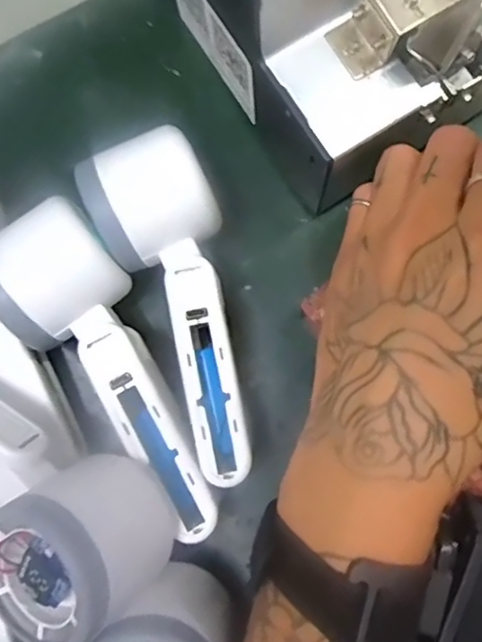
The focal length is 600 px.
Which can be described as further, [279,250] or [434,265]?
[279,250]

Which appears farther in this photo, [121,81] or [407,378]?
[121,81]

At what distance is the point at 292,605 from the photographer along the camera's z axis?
0.219 m

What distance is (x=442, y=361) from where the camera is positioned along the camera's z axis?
0.661ft

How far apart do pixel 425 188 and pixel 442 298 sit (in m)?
0.044

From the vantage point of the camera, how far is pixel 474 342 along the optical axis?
0.646ft

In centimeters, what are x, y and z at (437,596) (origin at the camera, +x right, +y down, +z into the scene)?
(7.4, 10.3, 22.8)

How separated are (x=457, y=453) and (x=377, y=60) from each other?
0.157 m

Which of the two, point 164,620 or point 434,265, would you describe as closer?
point 434,265

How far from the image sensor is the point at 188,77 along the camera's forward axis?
328 millimetres

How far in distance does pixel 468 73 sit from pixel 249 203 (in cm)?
12.4

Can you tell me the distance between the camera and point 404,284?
0.683ft

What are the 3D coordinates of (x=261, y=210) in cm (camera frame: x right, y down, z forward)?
(1.1, -5.9, 31.3)

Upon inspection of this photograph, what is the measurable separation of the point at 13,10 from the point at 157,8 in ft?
0.271

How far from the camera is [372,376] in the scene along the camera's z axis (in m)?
0.212

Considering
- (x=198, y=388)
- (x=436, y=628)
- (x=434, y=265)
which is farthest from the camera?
(x=198, y=388)

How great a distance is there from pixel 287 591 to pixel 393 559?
4.1 centimetres

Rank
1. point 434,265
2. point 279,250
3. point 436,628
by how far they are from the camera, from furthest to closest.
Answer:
point 279,250 > point 436,628 > point 434,265

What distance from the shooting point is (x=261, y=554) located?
9.04 inches

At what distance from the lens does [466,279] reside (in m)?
0.198

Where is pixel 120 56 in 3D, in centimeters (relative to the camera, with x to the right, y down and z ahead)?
(-6.7, -14.9, 32.7)

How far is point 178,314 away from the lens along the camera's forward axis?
0.272 metres

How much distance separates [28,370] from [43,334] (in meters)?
0.031
